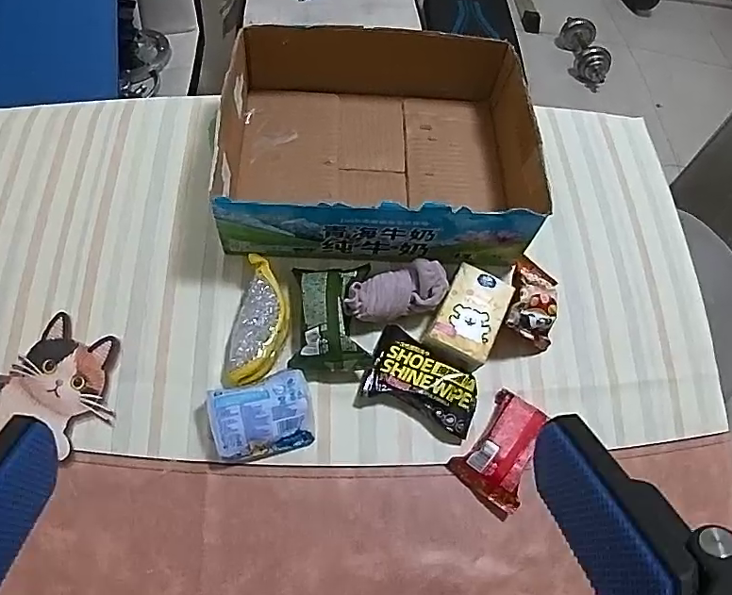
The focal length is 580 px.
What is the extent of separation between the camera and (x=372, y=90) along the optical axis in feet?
2.13

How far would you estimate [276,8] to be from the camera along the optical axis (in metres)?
1.11

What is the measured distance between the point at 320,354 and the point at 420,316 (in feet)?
0.36

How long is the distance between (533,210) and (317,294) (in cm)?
20.8

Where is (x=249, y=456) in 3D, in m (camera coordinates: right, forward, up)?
(-0.097, 0.484, -0.138)

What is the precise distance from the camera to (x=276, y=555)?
18.15 inches

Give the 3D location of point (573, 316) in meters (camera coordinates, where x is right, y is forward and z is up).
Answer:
(0.216, 0.584, -0.023)

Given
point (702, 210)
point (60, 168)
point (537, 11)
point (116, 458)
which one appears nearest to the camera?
point (116, 458)

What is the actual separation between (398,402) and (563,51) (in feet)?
5.13

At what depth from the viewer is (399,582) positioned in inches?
18.22

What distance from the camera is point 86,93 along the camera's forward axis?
88.8 cm

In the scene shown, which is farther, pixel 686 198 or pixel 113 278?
pixel 686 198

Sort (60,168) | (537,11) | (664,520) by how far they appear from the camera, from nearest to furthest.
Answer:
(664,520)
(60,168)
(537,11)

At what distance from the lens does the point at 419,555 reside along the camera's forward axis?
1.553 ft

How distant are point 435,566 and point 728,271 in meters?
0.82

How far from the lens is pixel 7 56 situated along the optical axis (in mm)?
818

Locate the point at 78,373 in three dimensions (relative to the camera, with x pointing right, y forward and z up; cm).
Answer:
(-26.7, 50.1, -7.7)

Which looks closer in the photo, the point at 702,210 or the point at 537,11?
the point at 702,210

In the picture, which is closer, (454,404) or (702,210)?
(454,404)

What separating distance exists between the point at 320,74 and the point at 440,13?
3.427 feet

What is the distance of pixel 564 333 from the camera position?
57.4 cm

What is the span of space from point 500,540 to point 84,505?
369 mm

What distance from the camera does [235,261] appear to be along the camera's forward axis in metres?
0.57
